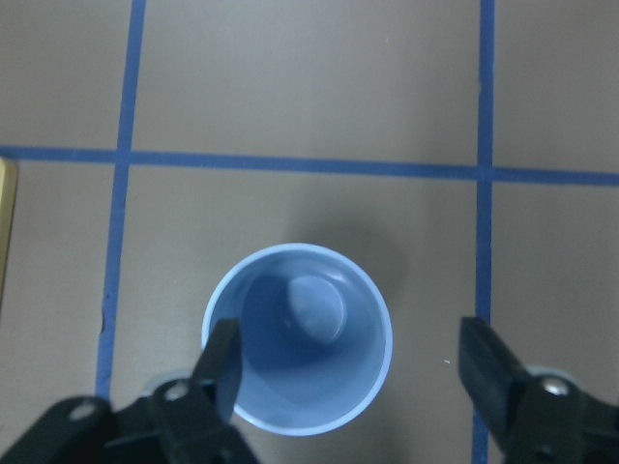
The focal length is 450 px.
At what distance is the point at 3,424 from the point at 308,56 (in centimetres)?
31.2

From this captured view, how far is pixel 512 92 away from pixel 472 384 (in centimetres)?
22.5

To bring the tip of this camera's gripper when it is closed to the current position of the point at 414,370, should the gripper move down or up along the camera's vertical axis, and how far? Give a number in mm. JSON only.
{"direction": "down", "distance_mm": 50}

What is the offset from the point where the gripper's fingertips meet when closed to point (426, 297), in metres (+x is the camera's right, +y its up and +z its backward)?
(0.058, -0.004, -0.130)

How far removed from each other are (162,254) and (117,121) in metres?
0.096

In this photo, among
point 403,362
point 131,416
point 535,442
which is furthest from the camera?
point 403,362

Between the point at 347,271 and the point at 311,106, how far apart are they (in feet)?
0.432

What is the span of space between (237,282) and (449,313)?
146mm

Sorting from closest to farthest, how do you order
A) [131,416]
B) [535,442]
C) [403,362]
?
[535,442], [131,416], [403,362]

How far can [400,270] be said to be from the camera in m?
0.291

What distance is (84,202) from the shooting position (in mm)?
300

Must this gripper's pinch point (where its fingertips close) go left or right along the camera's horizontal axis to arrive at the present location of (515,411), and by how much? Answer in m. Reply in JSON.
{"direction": "right", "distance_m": 0.036}

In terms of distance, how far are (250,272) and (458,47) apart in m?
0.210

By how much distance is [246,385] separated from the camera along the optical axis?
19.9 centimetres

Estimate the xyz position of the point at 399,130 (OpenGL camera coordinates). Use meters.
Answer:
(0.055, 0.066, -0.299)

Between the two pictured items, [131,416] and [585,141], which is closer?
[131,416]

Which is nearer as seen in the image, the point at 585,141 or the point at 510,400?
the point at 510,400

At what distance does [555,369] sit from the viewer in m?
0.283

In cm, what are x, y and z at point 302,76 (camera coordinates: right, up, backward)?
(-1.0, 10.3, -30.4)

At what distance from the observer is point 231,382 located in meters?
0.138

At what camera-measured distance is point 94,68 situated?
1.010 feet

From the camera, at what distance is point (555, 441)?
80 mm

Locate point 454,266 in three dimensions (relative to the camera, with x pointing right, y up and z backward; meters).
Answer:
(0.088, -0.023, -0.290)

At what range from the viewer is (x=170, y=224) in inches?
11.70

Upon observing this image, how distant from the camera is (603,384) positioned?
0.924 feet

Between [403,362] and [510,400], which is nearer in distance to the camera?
[510,400]

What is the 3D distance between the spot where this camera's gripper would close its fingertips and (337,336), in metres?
0.118
